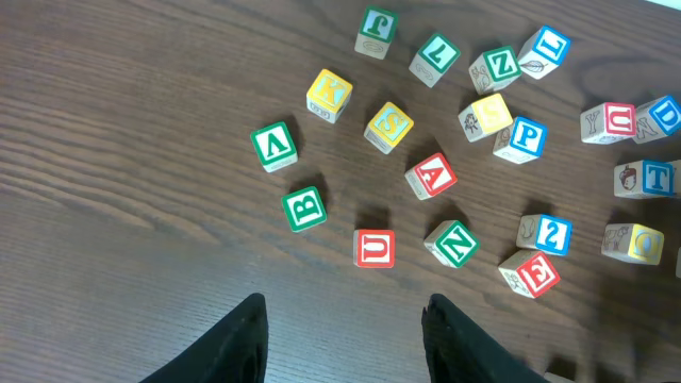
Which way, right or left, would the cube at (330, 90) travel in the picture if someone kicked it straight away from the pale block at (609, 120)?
left

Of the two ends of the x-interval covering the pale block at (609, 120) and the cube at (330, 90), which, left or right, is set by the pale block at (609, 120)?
right

